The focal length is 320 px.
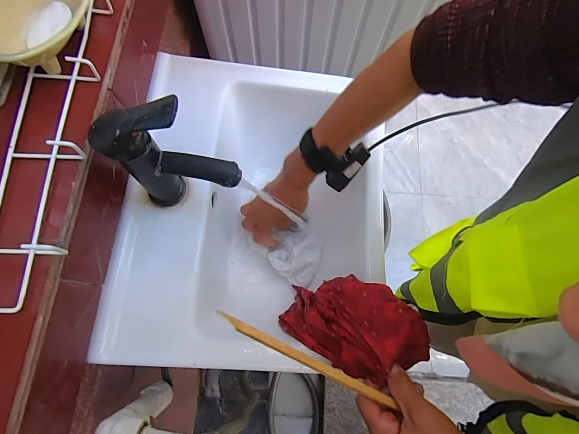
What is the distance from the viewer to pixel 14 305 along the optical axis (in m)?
0.264

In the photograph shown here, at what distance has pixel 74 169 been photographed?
307mm

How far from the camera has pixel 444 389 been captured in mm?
1026

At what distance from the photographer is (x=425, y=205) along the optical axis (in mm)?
1260

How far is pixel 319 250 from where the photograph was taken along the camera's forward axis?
49.8 cm

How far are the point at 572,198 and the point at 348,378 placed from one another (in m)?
0.240

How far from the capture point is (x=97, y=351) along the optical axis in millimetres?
358

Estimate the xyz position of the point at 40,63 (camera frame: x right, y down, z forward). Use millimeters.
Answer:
(-249, -153, 320)

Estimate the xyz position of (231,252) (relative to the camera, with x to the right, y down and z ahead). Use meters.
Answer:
(-0.090, 0.055, 0.501)

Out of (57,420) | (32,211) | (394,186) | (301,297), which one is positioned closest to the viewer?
(32,211)

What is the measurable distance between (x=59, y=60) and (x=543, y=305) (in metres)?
0.487

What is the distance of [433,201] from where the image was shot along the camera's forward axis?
4.153 ft

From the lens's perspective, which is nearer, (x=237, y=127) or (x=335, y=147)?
(x=335, y=147)

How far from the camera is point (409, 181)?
4.250ft

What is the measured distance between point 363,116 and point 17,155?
34.4 centimetres

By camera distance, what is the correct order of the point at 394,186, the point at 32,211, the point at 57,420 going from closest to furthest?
the point at 32,211 → the point at 57,420 → the point at 394,186

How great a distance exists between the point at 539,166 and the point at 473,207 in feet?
3.706

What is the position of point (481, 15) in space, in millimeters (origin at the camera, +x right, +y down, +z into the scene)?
(142, -149, 236)

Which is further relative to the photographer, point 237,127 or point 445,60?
point 237,127

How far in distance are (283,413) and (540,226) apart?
1034mm

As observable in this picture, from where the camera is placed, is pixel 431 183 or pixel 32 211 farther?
pixel 431 183

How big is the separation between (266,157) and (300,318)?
26.6cm

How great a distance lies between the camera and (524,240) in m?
0.248
